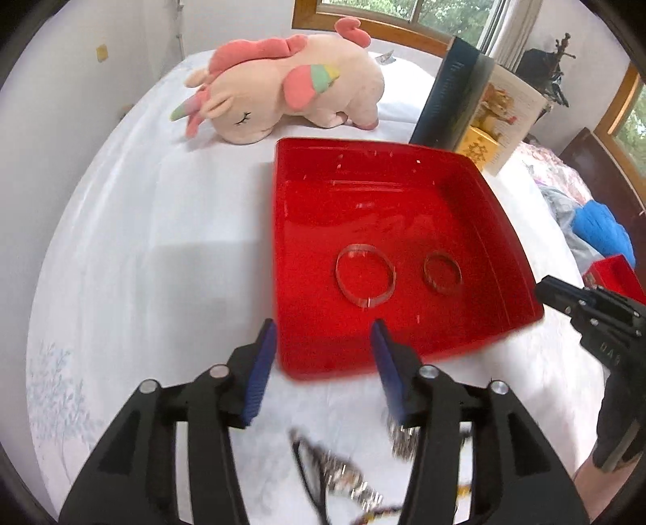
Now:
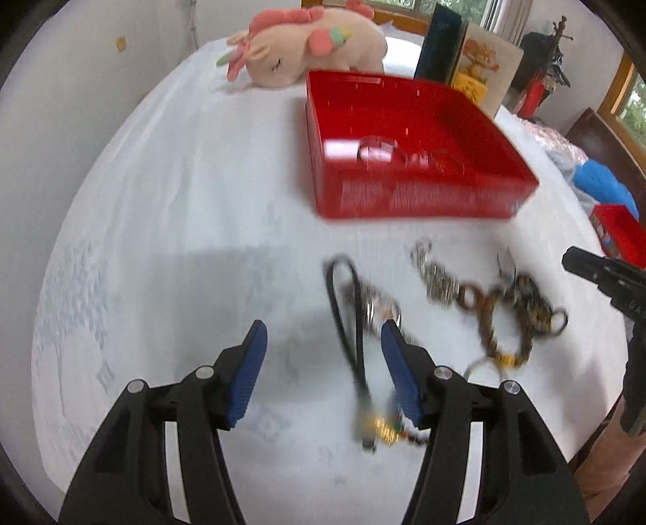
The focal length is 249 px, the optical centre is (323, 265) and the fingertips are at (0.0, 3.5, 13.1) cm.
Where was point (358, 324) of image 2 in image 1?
[322, 480]
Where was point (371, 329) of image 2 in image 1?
[334, 489]
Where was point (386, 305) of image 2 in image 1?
[350, 473]
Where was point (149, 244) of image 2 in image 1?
[117, 370]
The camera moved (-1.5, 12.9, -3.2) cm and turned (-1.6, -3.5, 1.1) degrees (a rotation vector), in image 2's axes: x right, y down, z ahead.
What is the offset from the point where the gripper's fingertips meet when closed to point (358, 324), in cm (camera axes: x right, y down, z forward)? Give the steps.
In image 1: (322, 480)
Lens distortion: too large to triangulate
Depth by eye ≈ 17.5 cm
Right of the camera = (x - centre x) · depth / focal length = (358 - 323) · 17.5 / 249 = 2.5 cm
Down from the camera = (y - centre y) · depth / focal length = (324 - 265) · 17.5 / 249 = 4.1 cm
Offset = (right, down, depth) - fingertips = (2.5, 4.1, 17.5) - (0.0, 3.5, 13.1) = (2.5, 0.6, 4.4) cm
Is that point where the fingertips would close? no
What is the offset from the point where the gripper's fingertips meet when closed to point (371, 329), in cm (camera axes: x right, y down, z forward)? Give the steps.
In image 1: (334, 489)
Lens distortion: too large to triangulate
Depth by eye ≈ 17.2 cm
Right of the camera ≈ 3.4 cm
Down from the camera ≈ 4.6 cm
Offset = (right, down, depth) - fingertips = (3.4, 4.6, 17.2) - (0.0, 3.5, 13.1) = (3.4, 1.1, 4.1) cm
Is that point where the fingertips would close? no
